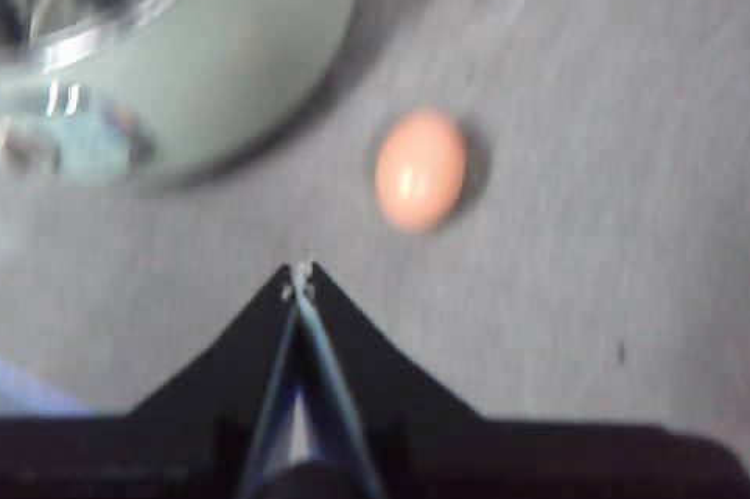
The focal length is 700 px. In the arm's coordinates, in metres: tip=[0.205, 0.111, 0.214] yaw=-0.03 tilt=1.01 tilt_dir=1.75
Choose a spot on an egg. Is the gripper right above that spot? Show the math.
Egg: pixel (420, 168)
Spot straight below the gripper: (447, 478)
Offset right in the picture ≈ 0.007 m (as if seen from straight overhead; perspective puts the point's pixel left of the landing spot)
Offset up in the picture ≈ 0.127 m
Picture right, in the arm's axes = (cos(yaw), sin(yaw)) = (cos(-0.03), sin(-0.03)) = (1.000, -0.030)
Picture up, in the arm's axes = (-sin(yaw), cos(yaw)) = (0.030, 1.000)
Move = offset right × picture right + offset up × picture up = 0.007 × (1.000, -0.030) + 0.127 × (0.030, 1.000) = (0.011, 0.127) m
Target = tip + move = (0.205, 0.111) + (0.011, 0.127) = (0.216, 0.238) m
Length of the move = √(0.011² + 0.127²) = 0.127 m
Lined up (within 0.02 m)? 0.127 ≥ 0.02, so no
